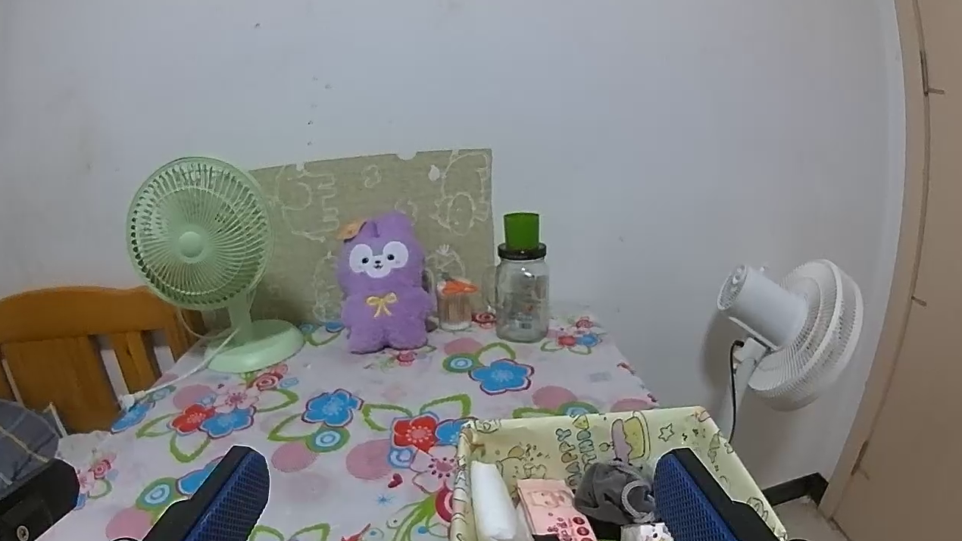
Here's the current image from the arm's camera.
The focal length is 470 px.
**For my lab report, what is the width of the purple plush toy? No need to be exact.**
~13 centimeters

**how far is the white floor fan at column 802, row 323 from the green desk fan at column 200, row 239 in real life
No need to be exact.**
~94 centimeters

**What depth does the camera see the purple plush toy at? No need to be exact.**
~68 centimeters

